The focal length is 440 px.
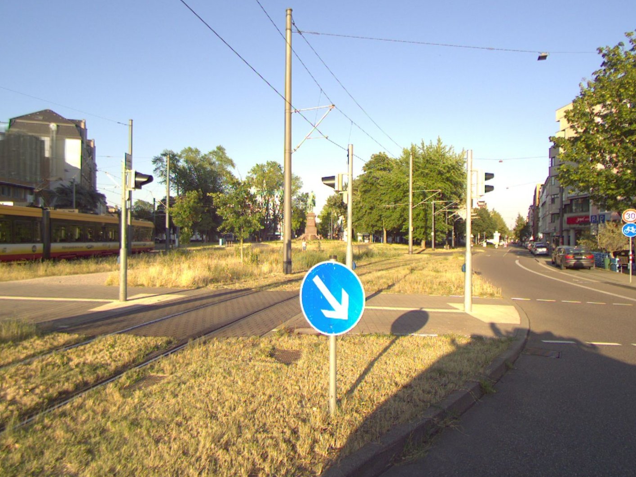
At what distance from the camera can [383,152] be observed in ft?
260

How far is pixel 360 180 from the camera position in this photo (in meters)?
79.8

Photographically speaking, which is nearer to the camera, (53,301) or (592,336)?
(592,336)

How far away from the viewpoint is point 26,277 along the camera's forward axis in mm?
13267

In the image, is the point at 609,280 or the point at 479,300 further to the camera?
the point at 609,280

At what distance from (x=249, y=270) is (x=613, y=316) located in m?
12.5

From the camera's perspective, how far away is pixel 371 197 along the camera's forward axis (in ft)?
259

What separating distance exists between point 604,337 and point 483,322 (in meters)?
1.82

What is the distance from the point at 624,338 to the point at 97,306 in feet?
31.5

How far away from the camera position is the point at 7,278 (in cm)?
1308

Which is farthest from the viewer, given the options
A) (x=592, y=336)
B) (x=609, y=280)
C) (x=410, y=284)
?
(x=609, y=280)

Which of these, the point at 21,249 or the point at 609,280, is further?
the point at 21,249

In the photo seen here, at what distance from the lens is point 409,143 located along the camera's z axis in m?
66.6

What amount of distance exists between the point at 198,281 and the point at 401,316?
7014mm

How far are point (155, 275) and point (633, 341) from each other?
460 inches

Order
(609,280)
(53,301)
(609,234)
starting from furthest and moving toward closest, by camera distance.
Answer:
(609,234), (609,280), (53,301)

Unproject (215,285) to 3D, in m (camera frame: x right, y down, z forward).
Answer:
(-2.99, 1.31, 12.73)

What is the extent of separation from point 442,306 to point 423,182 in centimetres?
5796

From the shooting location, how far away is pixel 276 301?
1020 centimetres

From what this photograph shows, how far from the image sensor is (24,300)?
918cm

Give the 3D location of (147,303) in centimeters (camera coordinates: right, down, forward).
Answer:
(-369, 136, 939)

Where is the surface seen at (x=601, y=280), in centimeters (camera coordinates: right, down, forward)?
(1251, 176, 2042)

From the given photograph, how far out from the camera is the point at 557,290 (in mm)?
14819
